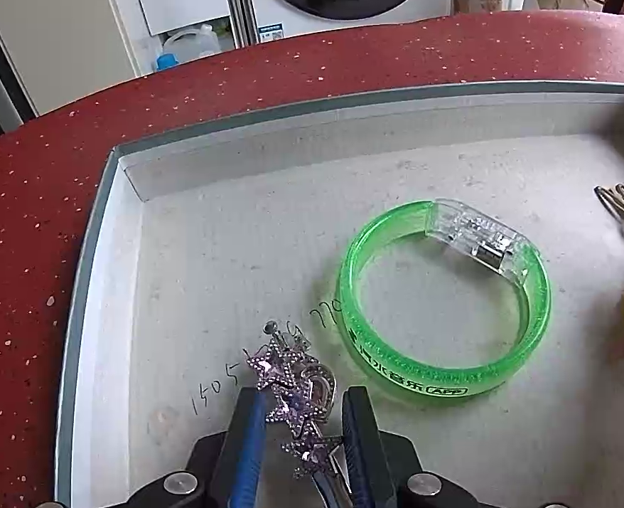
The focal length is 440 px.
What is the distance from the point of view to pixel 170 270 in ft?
0.577

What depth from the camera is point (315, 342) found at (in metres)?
0.147

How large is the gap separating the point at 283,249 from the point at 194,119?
128mm

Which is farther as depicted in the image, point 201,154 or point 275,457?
point 201,154

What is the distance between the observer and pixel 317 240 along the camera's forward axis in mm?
176

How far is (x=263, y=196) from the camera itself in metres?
0.195

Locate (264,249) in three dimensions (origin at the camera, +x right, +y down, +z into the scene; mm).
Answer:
(-19, -2, 176)

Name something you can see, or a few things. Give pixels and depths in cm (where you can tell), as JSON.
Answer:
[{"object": "green bangle", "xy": [443, 300]}, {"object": "red speckled table", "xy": [2, 243], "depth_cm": 20.8}, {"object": "purple star hair clip", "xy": [300, 414], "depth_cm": 12.2}, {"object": "shallow white tray", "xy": [130, 243], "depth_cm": 17.9}]

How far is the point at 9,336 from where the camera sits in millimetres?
167

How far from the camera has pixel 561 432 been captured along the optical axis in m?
0.117

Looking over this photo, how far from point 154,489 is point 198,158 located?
0.501ft

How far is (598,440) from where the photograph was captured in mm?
113

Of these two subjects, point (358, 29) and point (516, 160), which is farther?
point (358, 29)

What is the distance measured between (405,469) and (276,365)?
65 mm

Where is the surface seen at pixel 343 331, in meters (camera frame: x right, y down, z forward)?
(0.011, 0.026, 0.144)

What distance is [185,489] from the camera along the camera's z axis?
70 mm
